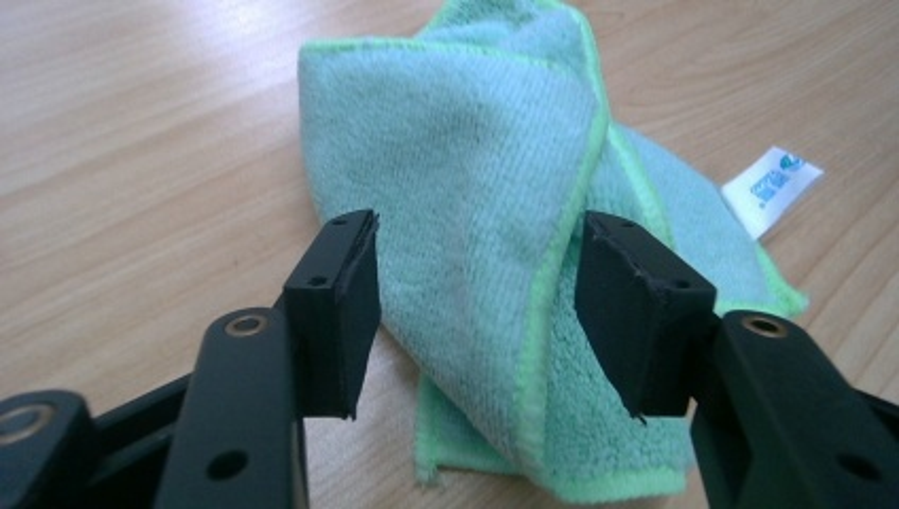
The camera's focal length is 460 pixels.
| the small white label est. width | 20 mm |
